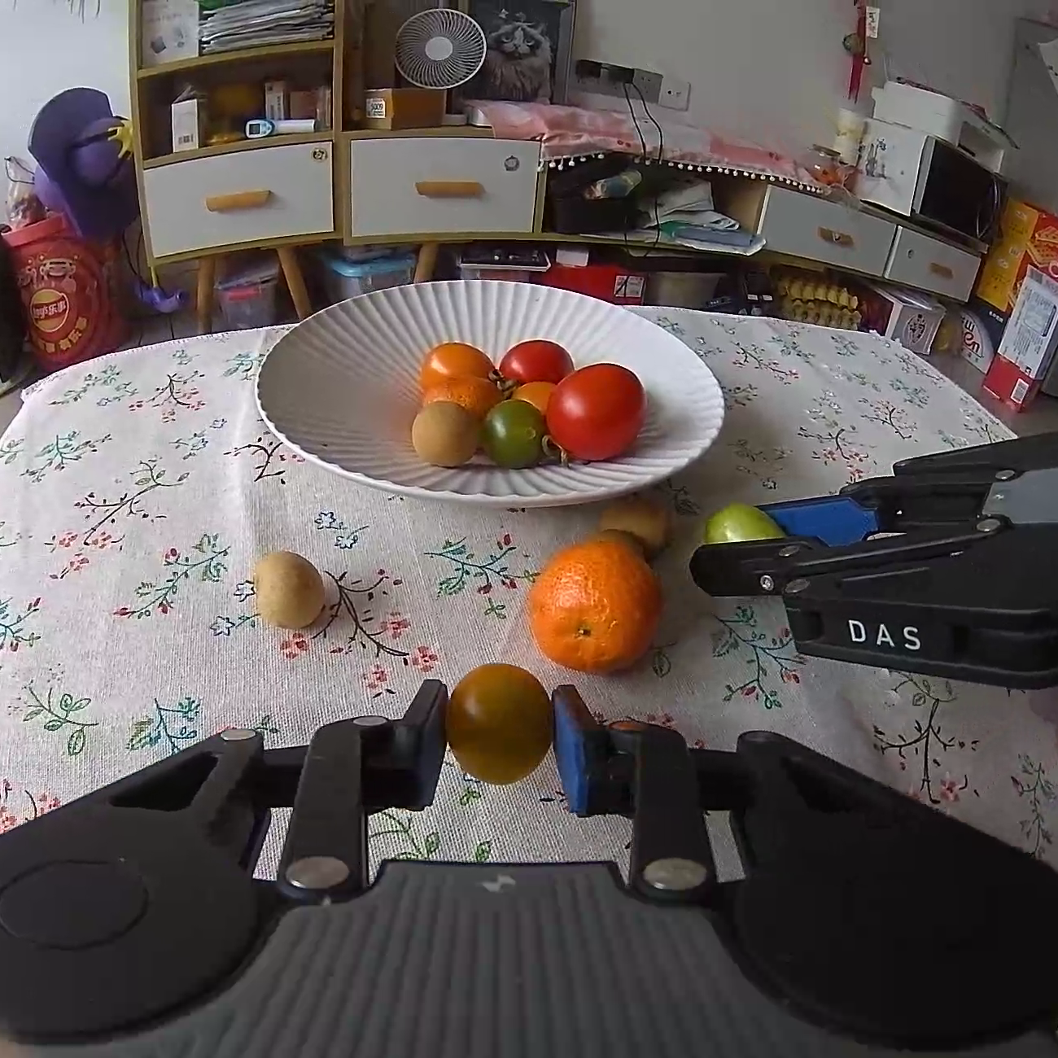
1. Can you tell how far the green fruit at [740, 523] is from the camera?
7.8 inches
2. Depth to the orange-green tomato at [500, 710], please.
5.4 inches
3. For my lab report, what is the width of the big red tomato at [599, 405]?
1.5 inches
